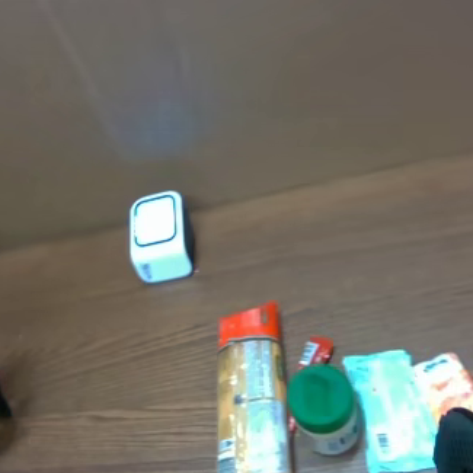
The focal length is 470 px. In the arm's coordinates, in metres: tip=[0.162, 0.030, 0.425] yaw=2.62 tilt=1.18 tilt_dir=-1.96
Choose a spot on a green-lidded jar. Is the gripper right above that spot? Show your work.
Green-lidded jar: at (322, 396)
Spot straight below the gripper: below the image
Offset right in the image ≈ -0.007 m
Offset up in the image ≈ 0.171 m
Image right, in the arm's axes = (cos(yaw), sin(yaw)) = (cos(2.62), sin(2.62)) = (-0.867, 0.498)
Image up, in the arm's axes = (-sin(yaw), cos(yaw)) = (-0.498, -0.867)
Move = offset right × image right + offset up × image up = -0.007 × (-0.867, 0.498) + 0.171 × (-0.498, -0.867) = (-0.079, -0.152) m
Goal = tip + move = (0.162, 0.030) + (-0.079, -0.152) = (0.083, -0.122) m
Length of the move = √((-0.079)² + (-0.152)²) = 0.171 m
Lined up (within 0.02 m)? 0.171 ≥ 0.02, so no
